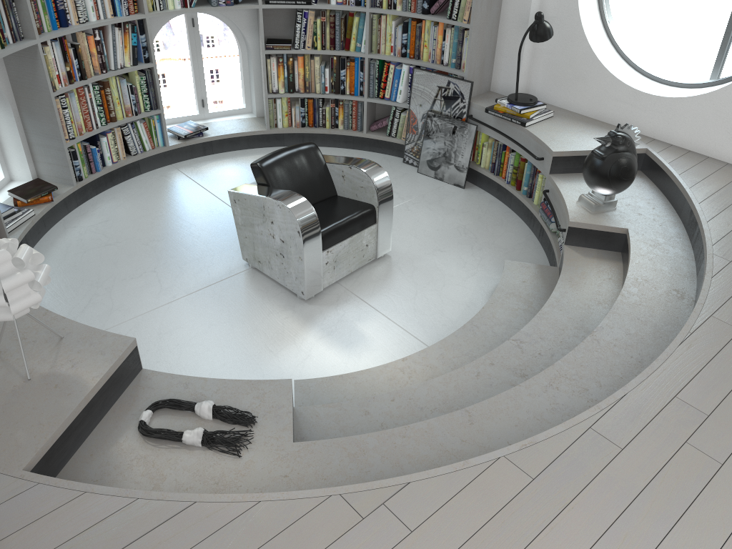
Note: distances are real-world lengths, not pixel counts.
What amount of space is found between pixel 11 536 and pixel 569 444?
1.83m

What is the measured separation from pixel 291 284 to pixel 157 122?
232 cm

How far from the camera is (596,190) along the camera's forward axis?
3.94 meters

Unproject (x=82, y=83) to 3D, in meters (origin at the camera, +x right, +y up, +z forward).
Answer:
(-2.11, 1.28, 4.72)

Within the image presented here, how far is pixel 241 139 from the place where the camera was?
5.89 m

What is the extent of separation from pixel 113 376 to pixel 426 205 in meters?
3.12

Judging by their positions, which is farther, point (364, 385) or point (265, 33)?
point (265, 33)

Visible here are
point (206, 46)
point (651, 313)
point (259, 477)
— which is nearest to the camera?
point (259, 477)

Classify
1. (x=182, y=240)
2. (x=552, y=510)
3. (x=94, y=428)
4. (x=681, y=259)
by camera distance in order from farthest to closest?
(x=182, y=240) → (x=681, y=259) → (x=94, y=428) → (x=552, y=510)

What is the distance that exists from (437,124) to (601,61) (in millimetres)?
1357

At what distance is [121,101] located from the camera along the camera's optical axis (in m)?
5.12

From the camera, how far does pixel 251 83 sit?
605cm

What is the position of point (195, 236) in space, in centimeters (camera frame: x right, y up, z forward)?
(-125, 14, 464)

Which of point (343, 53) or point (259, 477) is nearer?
point (259, 477)

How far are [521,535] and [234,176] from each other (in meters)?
4.17

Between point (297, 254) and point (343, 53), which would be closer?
point (297, 254)

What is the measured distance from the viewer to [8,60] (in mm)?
4452

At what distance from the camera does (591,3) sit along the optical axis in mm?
4781

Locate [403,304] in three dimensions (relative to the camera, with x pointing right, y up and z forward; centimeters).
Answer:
(24, -31, 402)

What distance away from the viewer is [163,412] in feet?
8.37

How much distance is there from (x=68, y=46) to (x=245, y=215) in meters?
1.98

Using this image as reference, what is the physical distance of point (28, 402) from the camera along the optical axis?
235cm

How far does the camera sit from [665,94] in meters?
4.50
